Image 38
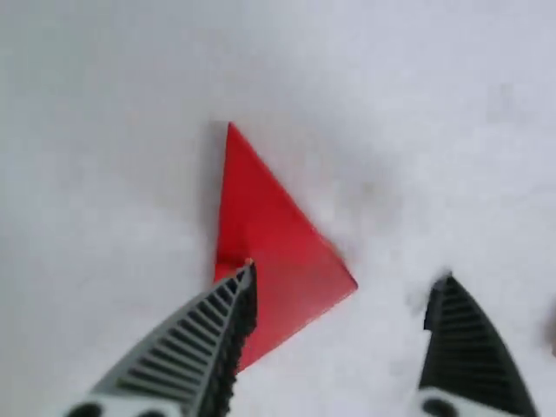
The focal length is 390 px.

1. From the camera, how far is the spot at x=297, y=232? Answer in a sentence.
The picture puts the spot at x=297, y=232 at a depth of 13.0 centimeters.
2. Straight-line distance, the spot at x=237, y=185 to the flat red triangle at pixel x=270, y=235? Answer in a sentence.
From the spot at x=237, y=185 to the flat red triangle at pixel x=270, y=235 it is 2.0 centimeters.
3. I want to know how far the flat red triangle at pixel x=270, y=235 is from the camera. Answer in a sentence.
From the lens, the flat red triangle at pixel x=270, y=235 is about 13.0 centimeters away.
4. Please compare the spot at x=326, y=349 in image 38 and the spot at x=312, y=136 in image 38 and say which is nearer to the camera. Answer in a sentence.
Comparing the spot at x=326, y=349 in image 38 and the spot at x=312, y=136 in image 38, the smaller distance from the camera belongs to the spot at x=312, y=136 in image 38.
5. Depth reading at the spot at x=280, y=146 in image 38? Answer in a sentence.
The distance from the camera to the spot at x=280, y=146 in image 38 comes out to 12.7 centimeters.
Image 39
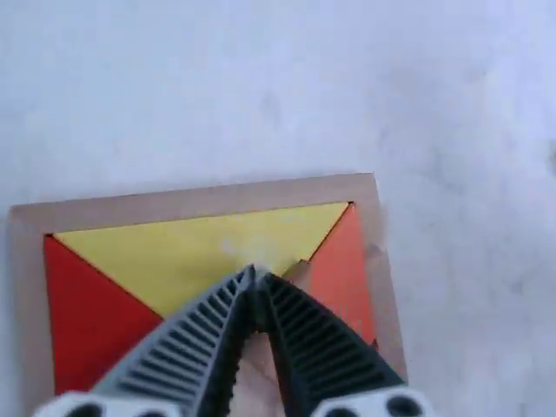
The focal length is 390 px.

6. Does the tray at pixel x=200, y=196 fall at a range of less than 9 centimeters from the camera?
no
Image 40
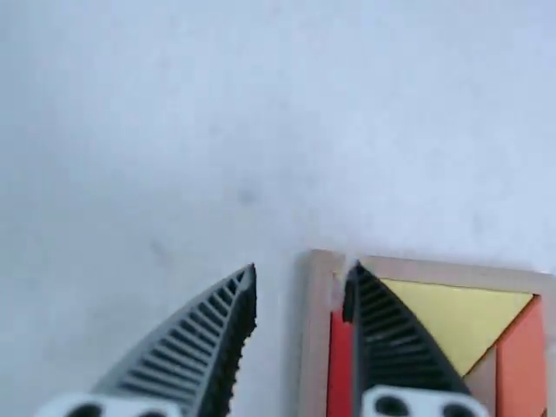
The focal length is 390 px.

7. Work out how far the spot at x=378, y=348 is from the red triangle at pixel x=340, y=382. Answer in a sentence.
The distance from the spot at x=378, y=348 to the red triangle at pixel x=340, y=382 is 7.3 centimeters.
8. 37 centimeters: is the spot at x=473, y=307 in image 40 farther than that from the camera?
no
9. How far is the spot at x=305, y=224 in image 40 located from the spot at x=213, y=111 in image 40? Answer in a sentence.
The distance from the spot at x=305, y=224 in image 40 to the spot at x=213, y=111 in image 40 is 6.6 centimeters.
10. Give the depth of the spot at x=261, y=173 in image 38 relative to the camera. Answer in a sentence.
The z-distance from the camera to the spot at x=261, y=173 in image 38 is 12.5 centimeters.
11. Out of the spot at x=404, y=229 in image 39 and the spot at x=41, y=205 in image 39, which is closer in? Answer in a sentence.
Looking at the spot at x=404, y=229 in image 39 and the spot at x=41, y=205 in image 39, what sits nearer the lens is the spot at x=41, y=205 in image 39.
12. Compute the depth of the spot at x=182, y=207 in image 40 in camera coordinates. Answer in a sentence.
In camera coordinates, the spot at x=182, y=207 in image 40 has a depth of 16.6 centimeters.
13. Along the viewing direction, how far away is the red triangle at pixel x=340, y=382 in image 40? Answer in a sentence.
Measured from the camera, the red triangle at pixel x=340, y=382 in image 40 is 15.6 centimeters away.
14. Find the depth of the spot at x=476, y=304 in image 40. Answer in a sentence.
The camera sees the spot at x=476, y=304 in image 40 at a depth of 17.1 centimeters.
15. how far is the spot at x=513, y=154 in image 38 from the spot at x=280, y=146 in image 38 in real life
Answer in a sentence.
The direct distance between the spot at x=280, y=146 in image 38 and the spot at x=513, y=154 in image 38 works out to 7.8 centimeters.
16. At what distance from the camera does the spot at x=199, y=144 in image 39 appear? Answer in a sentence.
The z-distance from the camera to the spot at x=199, y=144 in image 39 is 14.1 centimeters.
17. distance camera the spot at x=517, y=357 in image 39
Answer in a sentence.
Seen from the camera, the spot at x=517, y=357 in image 39 lies at a depth of 15.6 centimeters.
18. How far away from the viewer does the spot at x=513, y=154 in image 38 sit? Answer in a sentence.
The spot at x=513, y=154 in image 38 has a depth from the camera of 13.1 centimeters.
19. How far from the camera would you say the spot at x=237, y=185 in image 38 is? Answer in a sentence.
The spot at x=237, y=185 in image 38 appears at a camera distance of 12.6 centimeters.
